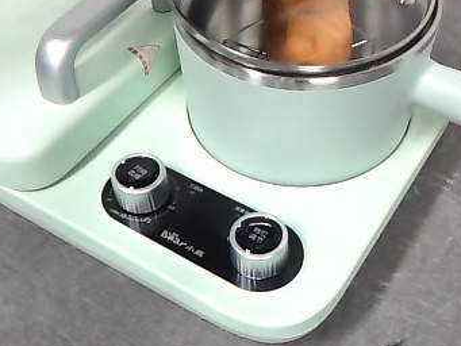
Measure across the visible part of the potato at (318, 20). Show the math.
Actual size ≈ 5.6 cm
Opposite edges: (263, 19), (352, 21)
Apparent size = √((352 − 263)² + (21 − 19)²) = 89 px
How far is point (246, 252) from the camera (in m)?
0.331
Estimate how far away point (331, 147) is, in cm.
35.5
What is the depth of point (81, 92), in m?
0.383
